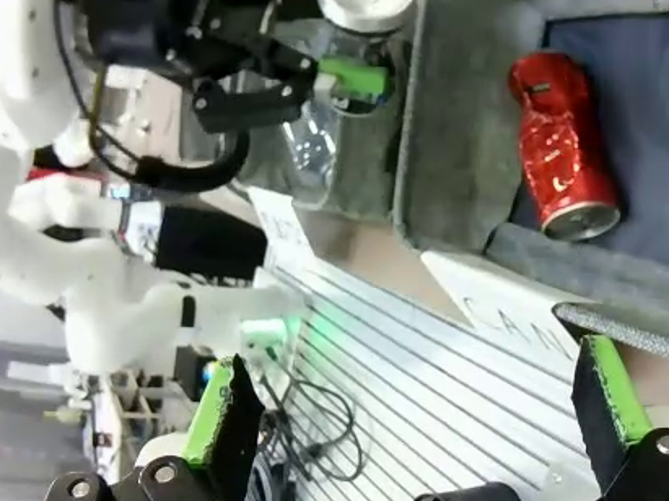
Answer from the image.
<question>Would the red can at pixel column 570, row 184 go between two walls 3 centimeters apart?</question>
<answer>No.</answer>
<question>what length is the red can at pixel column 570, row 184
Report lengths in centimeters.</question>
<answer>It comes to about 13.0 centimeters.</answer>
